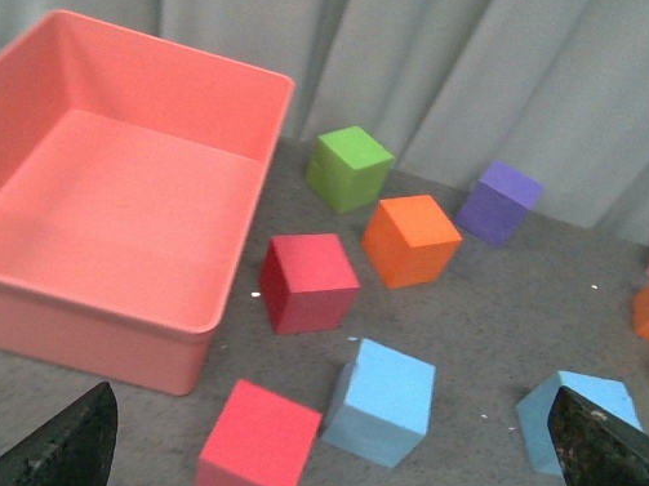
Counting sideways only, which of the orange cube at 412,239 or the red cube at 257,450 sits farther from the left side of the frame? the orange cube
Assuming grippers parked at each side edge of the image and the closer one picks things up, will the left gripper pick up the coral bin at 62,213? yes
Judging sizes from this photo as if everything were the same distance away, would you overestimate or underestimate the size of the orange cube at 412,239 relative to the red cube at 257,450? underestimate
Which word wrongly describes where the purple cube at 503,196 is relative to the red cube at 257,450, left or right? left
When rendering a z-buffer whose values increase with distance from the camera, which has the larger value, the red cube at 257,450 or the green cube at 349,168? the green cube
